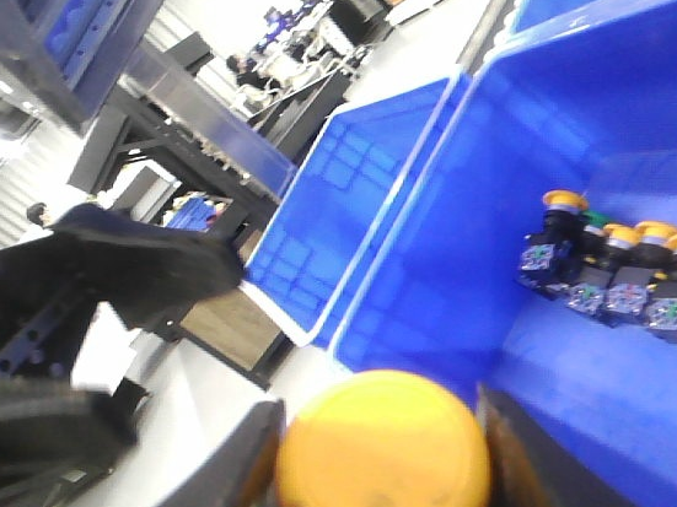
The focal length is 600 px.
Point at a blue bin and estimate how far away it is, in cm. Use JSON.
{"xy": [344, 198], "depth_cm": 99.5}
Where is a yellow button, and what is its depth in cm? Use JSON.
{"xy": [382, 468], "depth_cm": 9.9}
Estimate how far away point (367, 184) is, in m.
1.001
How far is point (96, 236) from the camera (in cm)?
21.9
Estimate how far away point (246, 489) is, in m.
0.084
